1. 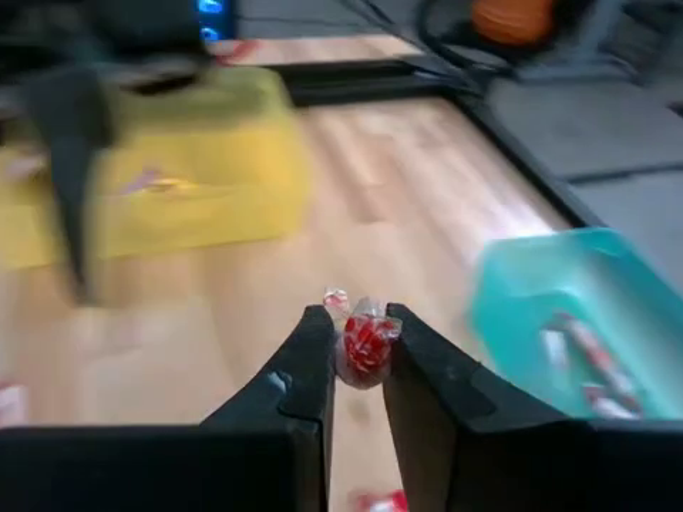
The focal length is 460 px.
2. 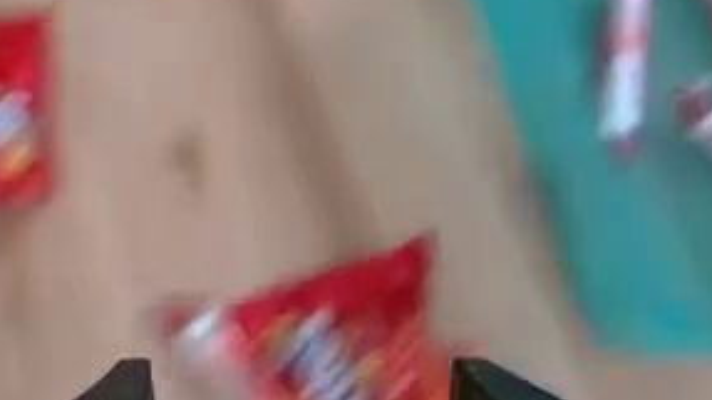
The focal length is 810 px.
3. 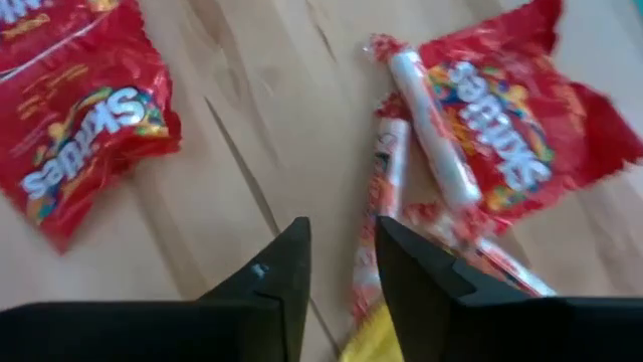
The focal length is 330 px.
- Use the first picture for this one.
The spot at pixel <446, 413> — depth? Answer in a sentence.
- It's 6.7 centimeters away.
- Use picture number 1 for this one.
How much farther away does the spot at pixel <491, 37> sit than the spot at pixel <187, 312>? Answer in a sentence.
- I'd say 255.3 centimeters.
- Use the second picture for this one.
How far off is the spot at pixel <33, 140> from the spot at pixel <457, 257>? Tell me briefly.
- About 14.7 centimeters apart.
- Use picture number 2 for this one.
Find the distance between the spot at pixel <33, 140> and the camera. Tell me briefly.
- Depth: 26.6 centimeters.
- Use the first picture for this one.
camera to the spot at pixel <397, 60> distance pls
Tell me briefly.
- Somewhere near 62.8 centimeters.
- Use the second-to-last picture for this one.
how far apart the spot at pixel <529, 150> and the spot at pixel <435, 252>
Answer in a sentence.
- It comes to 4.8 centimeters.
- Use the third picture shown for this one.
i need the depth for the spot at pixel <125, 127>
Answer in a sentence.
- I'd say 11.8 centimeters.
